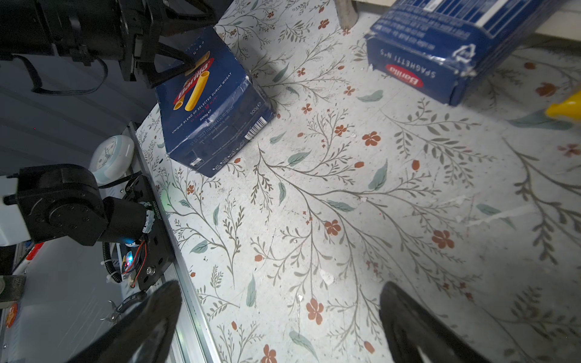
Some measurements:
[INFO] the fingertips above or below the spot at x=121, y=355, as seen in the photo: above
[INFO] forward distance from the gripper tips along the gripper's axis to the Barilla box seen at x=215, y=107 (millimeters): 188
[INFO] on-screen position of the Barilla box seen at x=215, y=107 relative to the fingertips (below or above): above
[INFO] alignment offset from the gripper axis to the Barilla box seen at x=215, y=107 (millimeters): left 81, up 50
